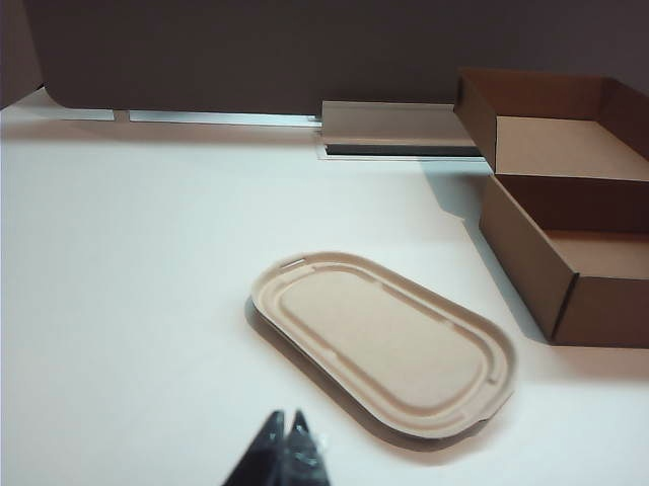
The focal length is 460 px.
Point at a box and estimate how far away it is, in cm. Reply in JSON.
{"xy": [568, 238], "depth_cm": 48.6}
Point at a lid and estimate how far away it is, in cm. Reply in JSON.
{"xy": [384, 343], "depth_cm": 32.4}
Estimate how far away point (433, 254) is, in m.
0.446
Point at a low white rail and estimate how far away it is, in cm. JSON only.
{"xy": [395, 126], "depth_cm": 74.8}
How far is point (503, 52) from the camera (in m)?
0.725
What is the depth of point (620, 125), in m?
0.570
